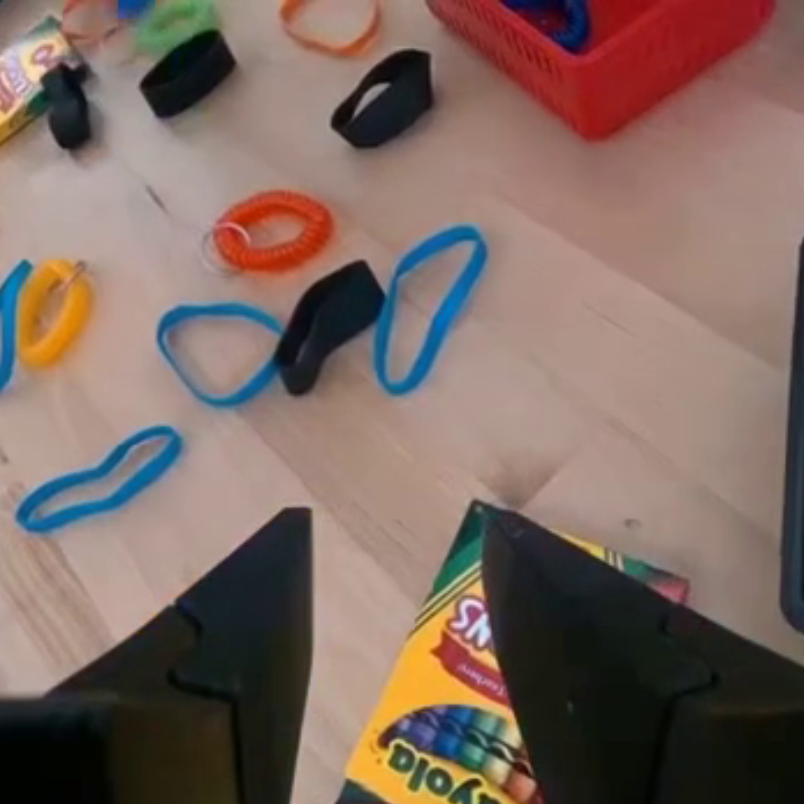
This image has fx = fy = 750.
Give me the fingertip distance to the red basket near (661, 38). -> 246 millimetres.
